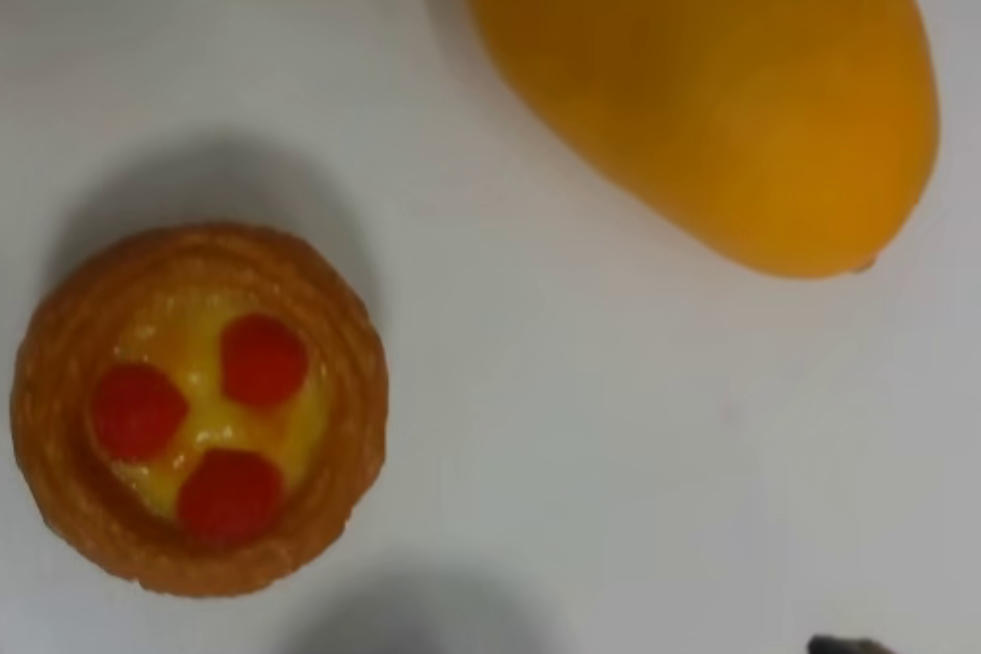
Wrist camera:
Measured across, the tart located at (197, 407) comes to 7 centimeters.
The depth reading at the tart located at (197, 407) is 22 centimeters.
